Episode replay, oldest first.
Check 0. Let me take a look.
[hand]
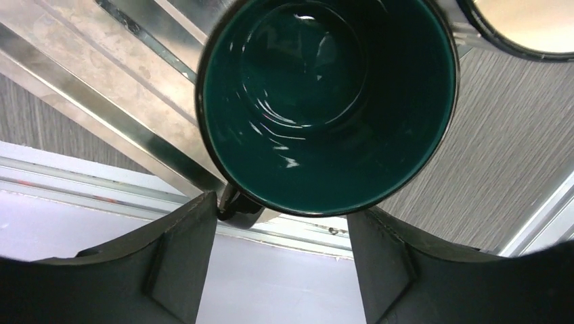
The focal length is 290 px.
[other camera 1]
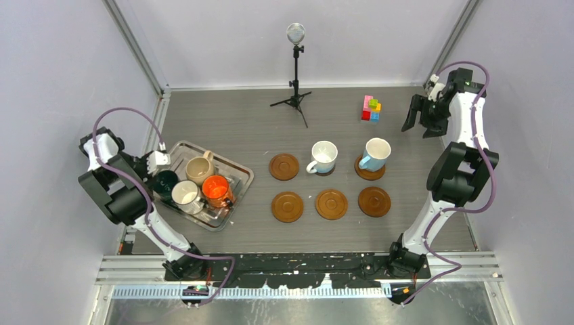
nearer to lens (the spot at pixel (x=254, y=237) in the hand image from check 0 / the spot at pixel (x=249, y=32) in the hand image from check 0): The spot at pixel (x=249, y=32) in the hand image from check 0.
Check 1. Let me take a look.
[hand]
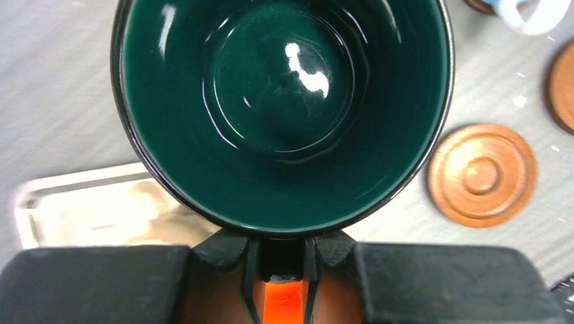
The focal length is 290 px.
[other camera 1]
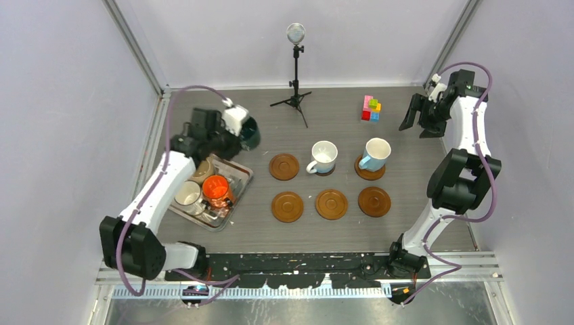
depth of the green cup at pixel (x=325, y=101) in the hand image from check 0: 17 centimetres.
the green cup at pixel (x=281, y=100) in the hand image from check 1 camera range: 15 centimetres.
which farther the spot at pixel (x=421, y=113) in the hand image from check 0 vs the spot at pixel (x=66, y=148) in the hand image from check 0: The spot at pixel (x=66, y=148) in the hand image from check 0.
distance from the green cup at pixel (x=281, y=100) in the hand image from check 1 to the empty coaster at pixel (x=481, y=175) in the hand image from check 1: 27 centimetres.
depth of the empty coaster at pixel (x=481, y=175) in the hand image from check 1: 31 centimetres.
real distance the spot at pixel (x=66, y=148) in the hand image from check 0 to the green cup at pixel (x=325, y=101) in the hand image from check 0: 17 centimetres.
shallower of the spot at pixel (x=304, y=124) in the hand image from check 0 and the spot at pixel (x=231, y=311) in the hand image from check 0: The spot at pixel (x=304, y=124) in the hand image from check 0.
